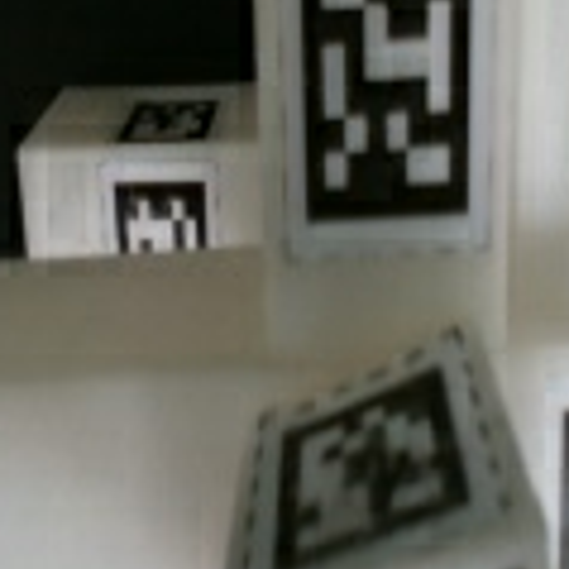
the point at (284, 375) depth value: 4 inches.
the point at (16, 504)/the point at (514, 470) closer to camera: The point at (514, 470).
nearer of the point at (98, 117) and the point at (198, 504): The point at (198, 504).
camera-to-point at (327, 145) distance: 4 inches.
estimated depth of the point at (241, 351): 4 inches.
